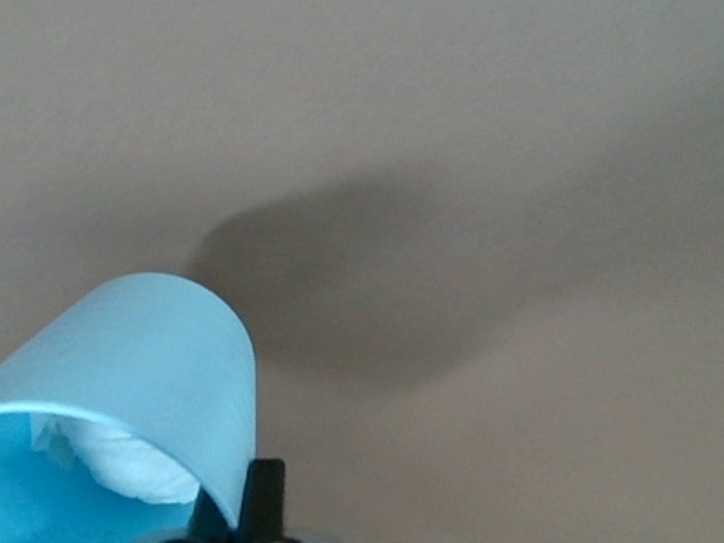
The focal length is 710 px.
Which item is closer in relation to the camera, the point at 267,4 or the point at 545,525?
the point at 267,4

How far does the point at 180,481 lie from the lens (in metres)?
0.185

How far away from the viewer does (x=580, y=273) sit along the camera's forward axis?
0.816 ft

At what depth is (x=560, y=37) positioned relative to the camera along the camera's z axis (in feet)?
0.726

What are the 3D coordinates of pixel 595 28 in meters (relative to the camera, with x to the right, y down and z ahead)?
(0.071, -0.075, 0.221)

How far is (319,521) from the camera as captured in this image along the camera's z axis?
28.2 cm

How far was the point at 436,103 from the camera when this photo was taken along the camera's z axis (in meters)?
0.228

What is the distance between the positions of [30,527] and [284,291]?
0.370 ft

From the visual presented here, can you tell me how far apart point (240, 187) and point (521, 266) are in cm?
9.9

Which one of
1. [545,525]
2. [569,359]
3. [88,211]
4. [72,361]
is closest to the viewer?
[72,361]

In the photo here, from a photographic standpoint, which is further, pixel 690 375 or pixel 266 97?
pixel 690 375

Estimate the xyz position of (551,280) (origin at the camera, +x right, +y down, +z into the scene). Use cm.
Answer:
(6.4, 0.3, 25.0)

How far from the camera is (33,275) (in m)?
0.243

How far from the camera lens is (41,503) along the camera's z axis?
0.171 meters

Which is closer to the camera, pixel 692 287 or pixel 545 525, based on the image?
pixel 692 287

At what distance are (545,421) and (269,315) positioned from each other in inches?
4.27

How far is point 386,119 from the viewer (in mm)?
229

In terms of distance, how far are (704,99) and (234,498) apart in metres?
0.188

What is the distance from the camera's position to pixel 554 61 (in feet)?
0.734

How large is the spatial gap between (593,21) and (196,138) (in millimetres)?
130

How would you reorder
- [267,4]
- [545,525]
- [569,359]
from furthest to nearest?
[545,525], [569,359], [267,4]

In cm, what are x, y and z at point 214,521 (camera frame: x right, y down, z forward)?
(-2.8, 4.7, 13.2)

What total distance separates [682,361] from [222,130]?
7.05 inches
